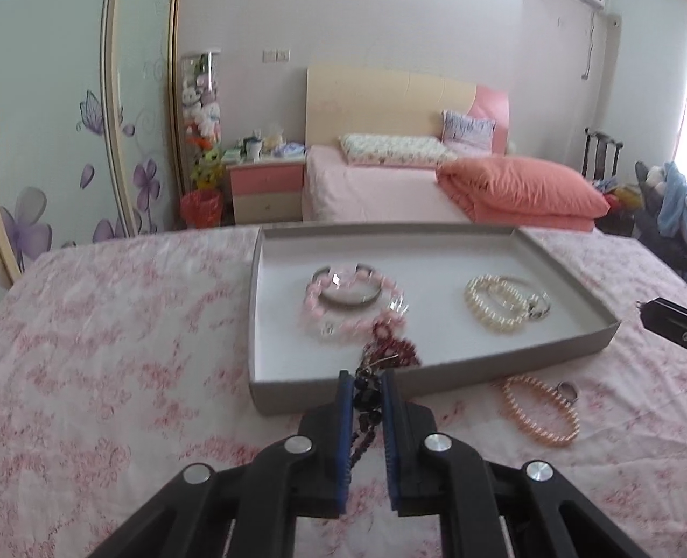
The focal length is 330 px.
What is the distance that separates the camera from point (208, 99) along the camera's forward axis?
5.521 feet

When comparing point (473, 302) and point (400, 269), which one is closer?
point (473, 302)

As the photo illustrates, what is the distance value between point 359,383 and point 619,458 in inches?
8.73

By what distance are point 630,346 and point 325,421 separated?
35.9cm

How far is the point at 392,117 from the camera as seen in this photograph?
2.041 m

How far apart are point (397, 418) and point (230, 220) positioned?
2.173 metres

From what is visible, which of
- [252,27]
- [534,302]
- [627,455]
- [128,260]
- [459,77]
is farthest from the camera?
[459,77]

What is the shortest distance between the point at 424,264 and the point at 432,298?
0.061 m

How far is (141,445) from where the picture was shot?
169 millimetres

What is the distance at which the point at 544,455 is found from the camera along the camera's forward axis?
170 millimetres

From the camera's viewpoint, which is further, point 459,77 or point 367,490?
point 459,77

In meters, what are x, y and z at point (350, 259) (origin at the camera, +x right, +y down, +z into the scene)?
(0.007, -0.022, 0.363)

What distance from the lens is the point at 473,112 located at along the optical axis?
81.50 inches

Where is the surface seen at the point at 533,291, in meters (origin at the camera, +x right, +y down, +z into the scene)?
(0.213, 0.012, 0.329)

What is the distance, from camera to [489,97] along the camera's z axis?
6.647 feet

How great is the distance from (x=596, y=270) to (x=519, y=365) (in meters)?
0.307

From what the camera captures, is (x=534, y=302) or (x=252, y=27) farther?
(x=252, y=27)

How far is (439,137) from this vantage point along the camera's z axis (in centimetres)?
214.0

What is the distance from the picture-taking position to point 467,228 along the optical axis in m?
0.394

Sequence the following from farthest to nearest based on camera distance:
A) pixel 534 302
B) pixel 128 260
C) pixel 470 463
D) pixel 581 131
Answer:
pixel 581 131, pixel 128 260, pixel 534 302, pixel 470 463

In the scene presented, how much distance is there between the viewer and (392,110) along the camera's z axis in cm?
201.6

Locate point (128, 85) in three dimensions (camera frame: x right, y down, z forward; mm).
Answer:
(-1056, -949, 1145)

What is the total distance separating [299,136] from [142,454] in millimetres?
2225
